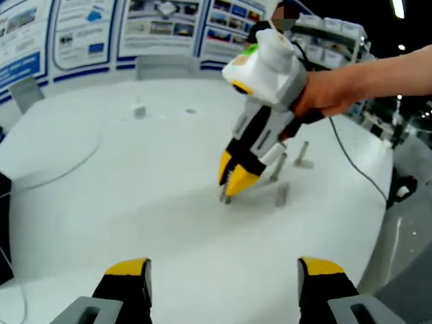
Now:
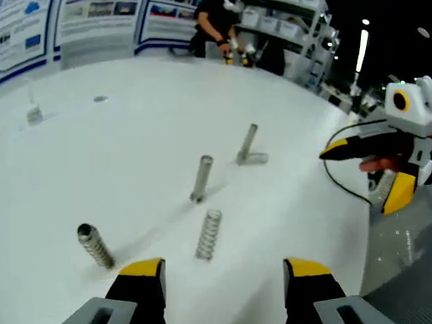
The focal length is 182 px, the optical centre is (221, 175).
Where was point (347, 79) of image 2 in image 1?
[389, 107]
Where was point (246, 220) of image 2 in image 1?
[301, 193]
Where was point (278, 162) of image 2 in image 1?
[320, 168]
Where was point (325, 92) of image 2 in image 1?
[367, 121]
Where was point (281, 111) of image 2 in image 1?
[325, 136]
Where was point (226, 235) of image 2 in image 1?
[291, 197]
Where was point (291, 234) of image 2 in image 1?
[327, 205]
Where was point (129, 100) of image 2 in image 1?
[215, 115]
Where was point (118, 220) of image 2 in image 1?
hidden
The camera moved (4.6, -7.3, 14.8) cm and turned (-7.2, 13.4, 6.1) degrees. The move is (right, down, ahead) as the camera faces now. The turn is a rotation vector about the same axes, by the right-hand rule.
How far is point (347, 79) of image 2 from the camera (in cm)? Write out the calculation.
Match in image 1: (389, 107)
Lens distortion: too large to triangulate
Depth: about 404.3 cm
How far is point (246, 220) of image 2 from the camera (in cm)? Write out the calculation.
Match in image 1: (301, 193)
Lens distortion: too large to triangulate
Depth: about 20.0 cm
